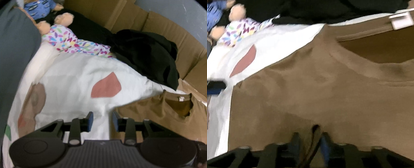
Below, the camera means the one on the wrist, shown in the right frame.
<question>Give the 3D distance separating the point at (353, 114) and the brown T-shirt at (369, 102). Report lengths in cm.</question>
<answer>1.9 cm.</answer>
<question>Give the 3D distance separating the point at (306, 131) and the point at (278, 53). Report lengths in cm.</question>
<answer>15.7 cm.</answer>
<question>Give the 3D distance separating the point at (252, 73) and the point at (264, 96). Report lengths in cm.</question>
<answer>6.0 cm.</answer>
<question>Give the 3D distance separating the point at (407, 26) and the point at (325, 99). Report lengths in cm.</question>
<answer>12.9 cm.</answer>
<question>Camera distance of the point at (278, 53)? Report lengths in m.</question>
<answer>0.278 m.</answer>
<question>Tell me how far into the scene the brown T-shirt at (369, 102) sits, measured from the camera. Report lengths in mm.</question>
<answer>145 mm.</answer>
